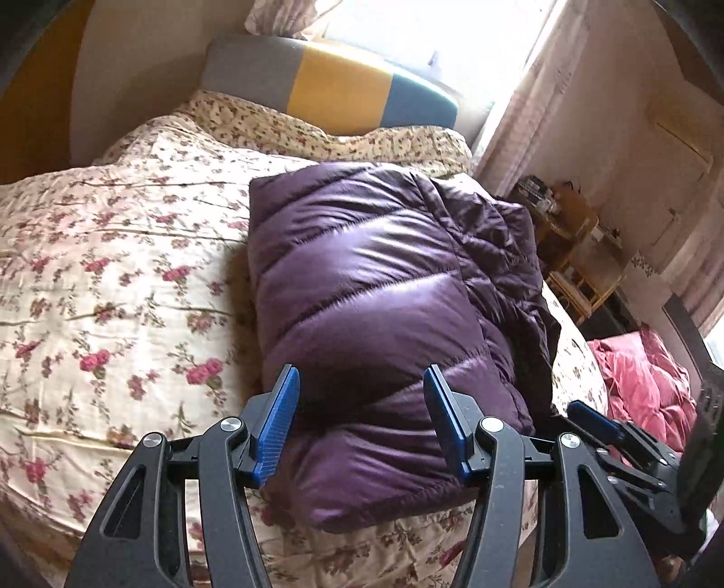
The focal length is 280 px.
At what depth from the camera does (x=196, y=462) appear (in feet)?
0.197

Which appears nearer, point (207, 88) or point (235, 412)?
point (235, 412)

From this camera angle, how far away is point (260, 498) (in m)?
0.137

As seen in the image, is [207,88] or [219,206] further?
[207,88]

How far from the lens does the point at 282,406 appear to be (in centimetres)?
8.7

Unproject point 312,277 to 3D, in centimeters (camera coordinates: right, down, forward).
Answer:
(-2.5, -1.4, 14.5)

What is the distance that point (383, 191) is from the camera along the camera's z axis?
18.5cm

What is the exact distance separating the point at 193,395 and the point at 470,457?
0.606 ft

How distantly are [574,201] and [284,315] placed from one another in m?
2.275

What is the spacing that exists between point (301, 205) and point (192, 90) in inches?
39.45

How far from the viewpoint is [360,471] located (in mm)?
94

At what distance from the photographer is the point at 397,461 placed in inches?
3.78

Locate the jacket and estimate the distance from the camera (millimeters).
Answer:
[371,290], 135 millimeters

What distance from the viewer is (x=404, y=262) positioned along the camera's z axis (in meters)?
0.149

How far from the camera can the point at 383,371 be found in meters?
0.115

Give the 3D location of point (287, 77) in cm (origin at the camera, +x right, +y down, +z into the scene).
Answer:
(-26.7, -82.8, 75.0)

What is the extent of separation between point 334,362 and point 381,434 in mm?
37

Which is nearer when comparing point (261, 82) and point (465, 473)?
point (465, 473)
